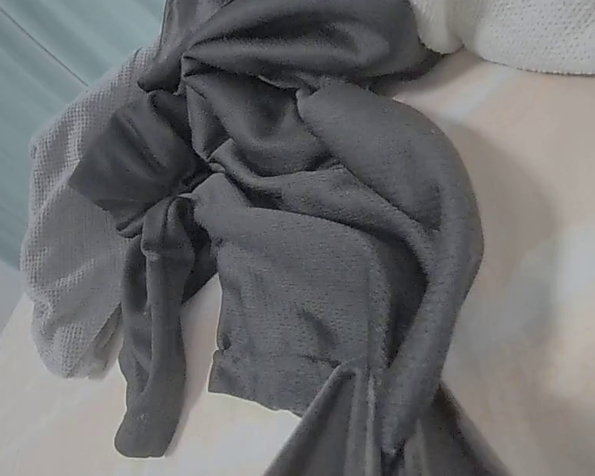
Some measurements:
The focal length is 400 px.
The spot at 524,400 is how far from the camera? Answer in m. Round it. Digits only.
0.07

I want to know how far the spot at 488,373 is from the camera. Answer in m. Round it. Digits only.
0.08

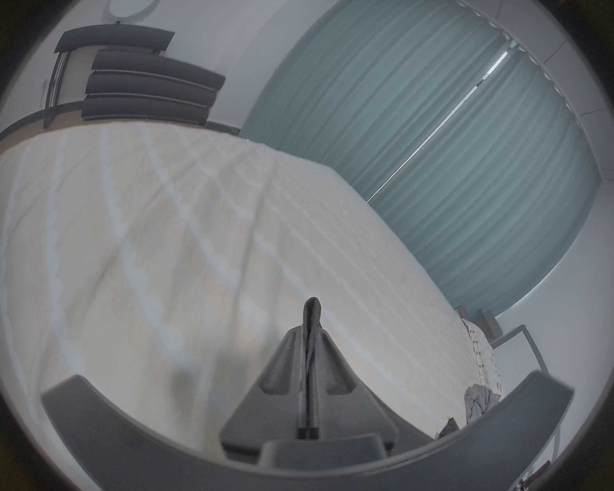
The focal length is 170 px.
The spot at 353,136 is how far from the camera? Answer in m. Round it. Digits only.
1.19

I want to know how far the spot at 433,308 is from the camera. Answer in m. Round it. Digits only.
0.53

